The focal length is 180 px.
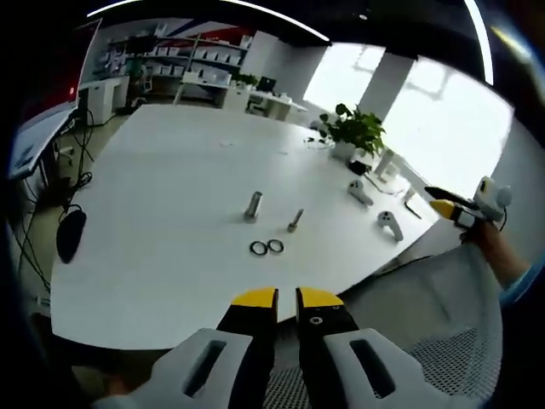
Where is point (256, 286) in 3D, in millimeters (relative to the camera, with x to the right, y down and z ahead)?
(-44, 128, 271)

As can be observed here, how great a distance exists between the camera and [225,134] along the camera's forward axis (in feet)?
2.263

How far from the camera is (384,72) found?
1.983 metres

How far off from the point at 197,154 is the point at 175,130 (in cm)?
22.2

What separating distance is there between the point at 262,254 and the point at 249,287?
73mm

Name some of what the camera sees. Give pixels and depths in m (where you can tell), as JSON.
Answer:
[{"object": "potted plant", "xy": [353, 129], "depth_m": 0.902}, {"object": "black mouse", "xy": [71, 234]}, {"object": "white table", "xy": [170, 171], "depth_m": 0.392}, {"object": "thick metal stud", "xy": [253, 206], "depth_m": 0.354}, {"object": "thinner threaded stud", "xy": [295, 220], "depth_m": 0.388}]

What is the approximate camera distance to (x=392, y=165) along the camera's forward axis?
1352 mm

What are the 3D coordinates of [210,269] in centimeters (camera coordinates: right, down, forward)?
(-11.8, 10.0, 26.1)

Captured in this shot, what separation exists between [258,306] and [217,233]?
0.848 feet

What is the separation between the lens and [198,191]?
15.10 inches

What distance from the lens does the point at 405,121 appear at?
1.942 metres

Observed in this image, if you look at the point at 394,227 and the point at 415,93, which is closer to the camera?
the point at 394,227

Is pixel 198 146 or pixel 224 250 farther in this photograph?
pixel 198 146

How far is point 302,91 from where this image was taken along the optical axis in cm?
383.3

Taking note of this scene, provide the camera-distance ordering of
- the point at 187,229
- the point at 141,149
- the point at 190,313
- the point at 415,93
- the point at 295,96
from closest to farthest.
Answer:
the point at 190,313
the point at 187,229
the point at 141,149
the point at 415,93
the point at 295,96

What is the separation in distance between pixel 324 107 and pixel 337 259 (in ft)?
12.497

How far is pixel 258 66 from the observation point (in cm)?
394.9

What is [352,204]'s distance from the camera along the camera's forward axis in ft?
2.065
